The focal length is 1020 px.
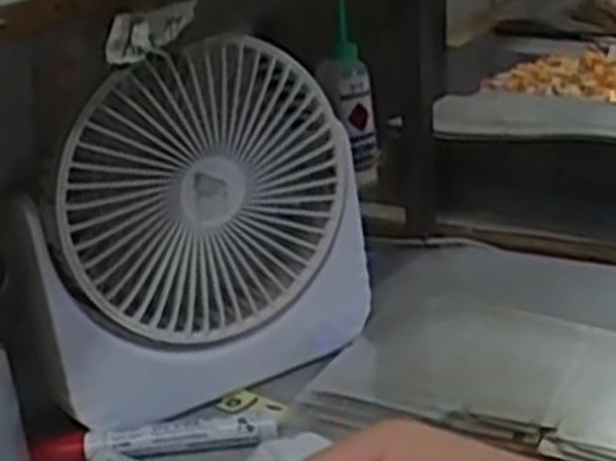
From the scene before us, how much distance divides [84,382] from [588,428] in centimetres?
26.4

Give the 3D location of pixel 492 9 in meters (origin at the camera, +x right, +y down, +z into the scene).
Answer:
(0.329, -0.394, 1.797)

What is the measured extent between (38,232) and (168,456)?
0.136m

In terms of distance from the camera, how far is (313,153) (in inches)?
22.44

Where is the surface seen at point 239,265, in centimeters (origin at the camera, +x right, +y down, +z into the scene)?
(-3.8, 2.0, 57.5)

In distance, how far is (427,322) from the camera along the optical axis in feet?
2.142

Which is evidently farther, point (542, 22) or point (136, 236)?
point (542, 22)

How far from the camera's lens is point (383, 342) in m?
0.631

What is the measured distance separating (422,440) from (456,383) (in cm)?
27.1

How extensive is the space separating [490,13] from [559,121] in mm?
1036

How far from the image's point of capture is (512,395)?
21.84 inches

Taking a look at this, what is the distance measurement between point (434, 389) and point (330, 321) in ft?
0.268

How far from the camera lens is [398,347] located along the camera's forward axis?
0.623 meters

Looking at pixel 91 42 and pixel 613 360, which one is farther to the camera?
pixel 613 360

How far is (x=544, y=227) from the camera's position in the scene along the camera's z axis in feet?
2.670

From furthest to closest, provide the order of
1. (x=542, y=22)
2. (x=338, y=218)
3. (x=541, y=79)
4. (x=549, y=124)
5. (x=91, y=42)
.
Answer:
(x=542, y=22)
(x=541, y=79)
(x=549, y=124)
(x=338, y=218)
(x=91, y=42)

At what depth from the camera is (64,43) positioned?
0.390m

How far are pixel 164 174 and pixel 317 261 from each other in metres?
0.113

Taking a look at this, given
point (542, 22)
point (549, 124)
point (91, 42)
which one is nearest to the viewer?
point (91, 42)

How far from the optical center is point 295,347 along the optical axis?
1.997ft

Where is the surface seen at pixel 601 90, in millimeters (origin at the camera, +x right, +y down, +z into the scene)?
(361, -172, 1237)

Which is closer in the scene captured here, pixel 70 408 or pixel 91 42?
pixel 91 42

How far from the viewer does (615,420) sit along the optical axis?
0.525 metres
